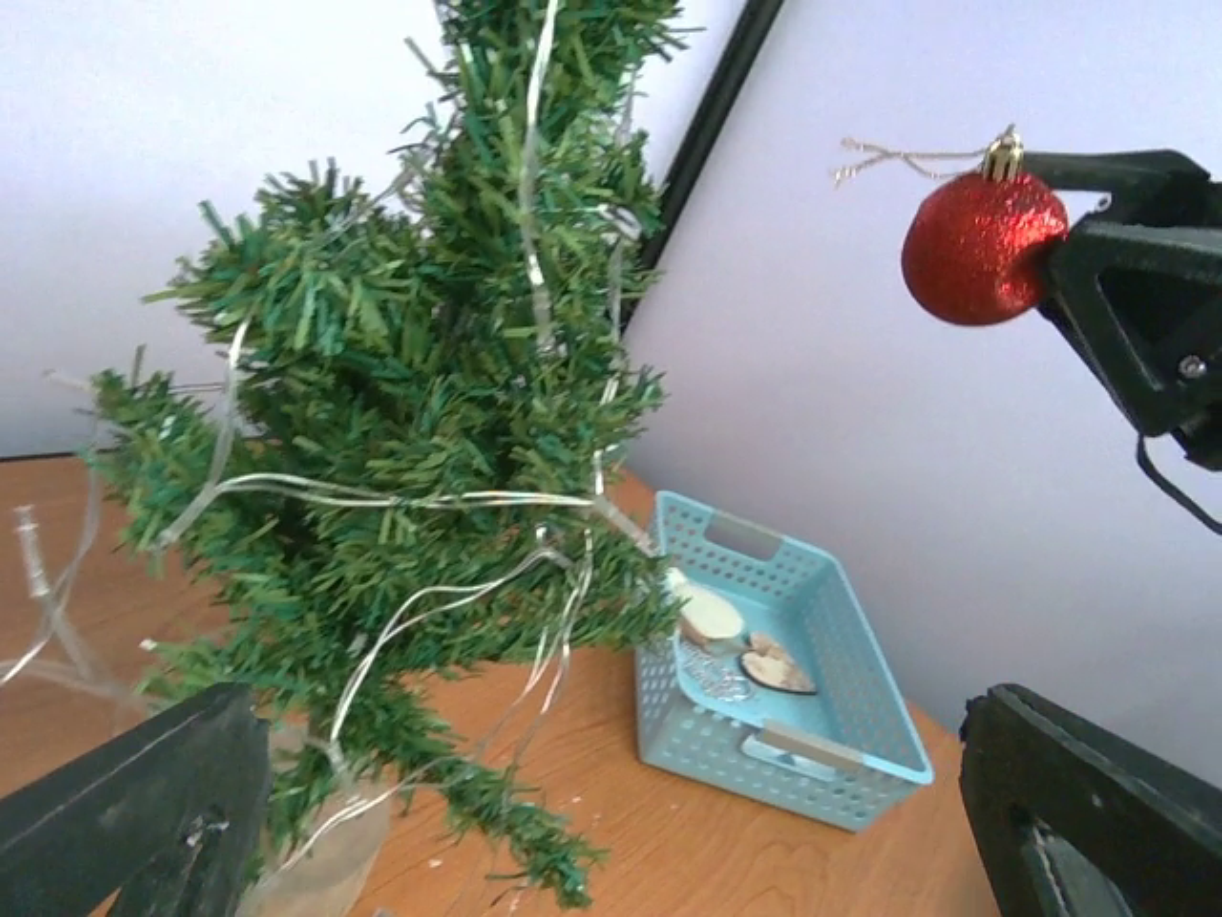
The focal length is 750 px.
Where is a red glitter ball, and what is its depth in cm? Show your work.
Pixel: (982, 234)
Edges: (957, 322), (1004, 179)
Size in pixels = √((1004 - 957)² + (322 - 179)²) = 151 px
Actual size ≈ 4.4 cm
Distance = focal length × actual size / size in pixels = 750 × 4.4 / 151 = 21.9 cm
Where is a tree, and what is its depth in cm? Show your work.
Pixel: (409, 362)
Edges: (113, 450), (601, 453)
Size in pixels = √((601 - 113)² + (453 - 450)²) = 488 px
Actual size ≈ 14.5 cm
Distance = focal length × actual size / size in pixels = 750 × 14.5 / 488 = 22.3 cm
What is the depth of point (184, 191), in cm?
54.1
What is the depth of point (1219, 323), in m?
0.225
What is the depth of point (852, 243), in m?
0.838
